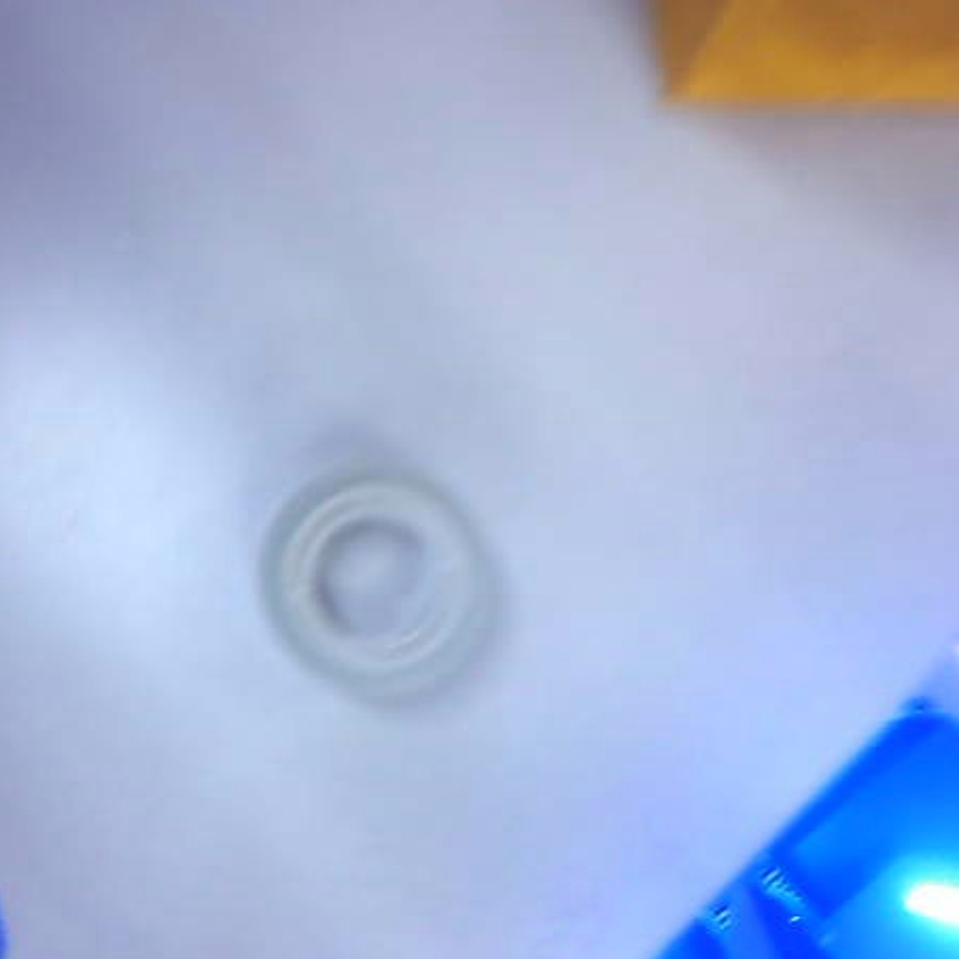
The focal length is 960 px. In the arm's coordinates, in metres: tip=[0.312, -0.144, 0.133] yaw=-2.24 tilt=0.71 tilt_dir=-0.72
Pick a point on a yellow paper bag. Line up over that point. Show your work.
Yellow paper bag: at (735, 51)
Where the gripper would land: (382, 798)
Offset right in the image ≈ 0.071 m
Offset up in the image ≈ 0.160 m
Image right, in the arm's axes = (cos(yaw), sin(yaw)) = (cos(-2.24), sin(-2.24)) = (-0.620, -0.784)
Image up, in the arm's axes = (-sin(yaw), cos(yaw)) = (0.784, -0.620)
Move = offset right × image right + offset up × image up = 0.071 × (-0.620, -0.784) + 0.160 × (0.784, -0.620) = (0.081, -0.155) m
New position = tip + move = (0.312, -0.144) + (0.081, -0.155) = (0.393, -0.299) m
Length of the move = √(0.081² + (-0.155)²) = 0.175 m
Already lined up (within 0.02 m)? 0.175 ≥ 0.02, so no
